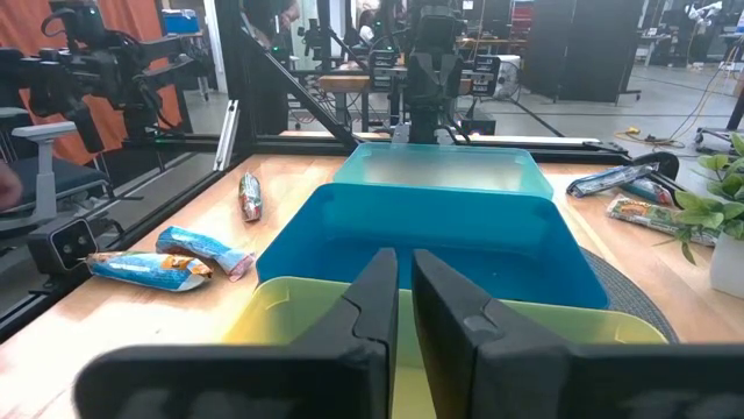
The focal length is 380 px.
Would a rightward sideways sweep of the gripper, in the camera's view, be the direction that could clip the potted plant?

Yes

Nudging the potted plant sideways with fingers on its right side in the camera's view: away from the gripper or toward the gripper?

Toward the gripper

